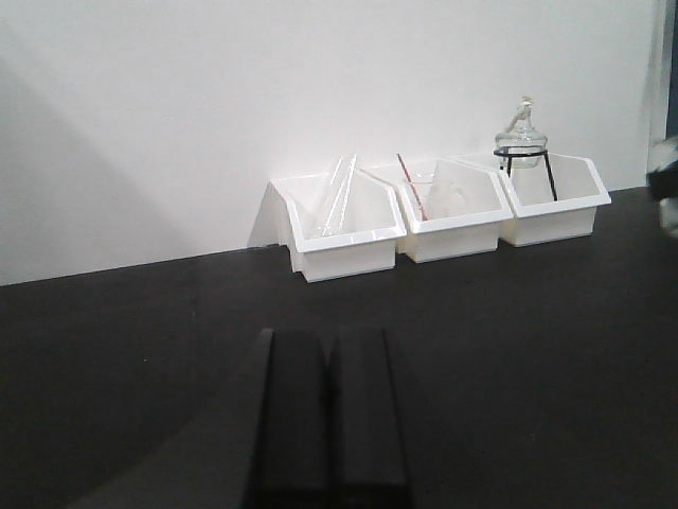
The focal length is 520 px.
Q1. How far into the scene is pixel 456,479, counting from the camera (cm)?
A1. Around 7.3 centimetres

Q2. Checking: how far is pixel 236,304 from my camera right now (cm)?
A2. Around 66.4 centimetres

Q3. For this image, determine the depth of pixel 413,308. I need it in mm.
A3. Around 607 millimetres

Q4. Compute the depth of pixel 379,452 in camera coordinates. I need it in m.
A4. Around 0.077 metres

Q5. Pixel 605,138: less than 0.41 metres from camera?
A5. No

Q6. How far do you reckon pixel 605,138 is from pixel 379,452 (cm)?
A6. Around 109.3 centimetres

